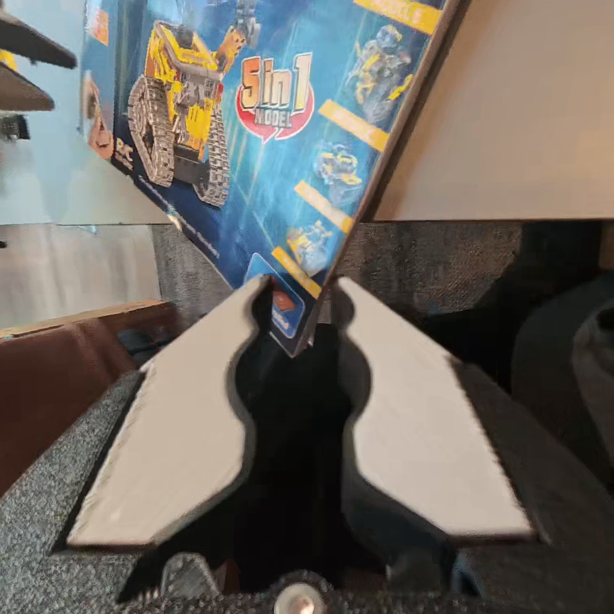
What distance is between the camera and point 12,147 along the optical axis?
619mm

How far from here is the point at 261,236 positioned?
15.3 cm

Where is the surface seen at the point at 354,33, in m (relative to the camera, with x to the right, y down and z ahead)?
(0.012, -0.067, 0.113)

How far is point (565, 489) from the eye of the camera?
0.226 feet

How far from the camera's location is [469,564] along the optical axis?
59 mm

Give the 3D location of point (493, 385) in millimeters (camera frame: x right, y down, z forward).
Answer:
(38, 17, 91)

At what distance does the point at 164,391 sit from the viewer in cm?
8.8

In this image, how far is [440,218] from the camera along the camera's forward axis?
4.49 inches

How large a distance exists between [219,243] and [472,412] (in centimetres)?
11.8

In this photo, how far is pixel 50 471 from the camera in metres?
0.071

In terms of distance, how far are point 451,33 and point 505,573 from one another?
10.6 centimetres

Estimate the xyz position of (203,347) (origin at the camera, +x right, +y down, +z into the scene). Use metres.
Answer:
(-0.024, 0.010, 0.101)

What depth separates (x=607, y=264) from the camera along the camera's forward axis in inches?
28.95

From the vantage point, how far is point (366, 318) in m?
0.113
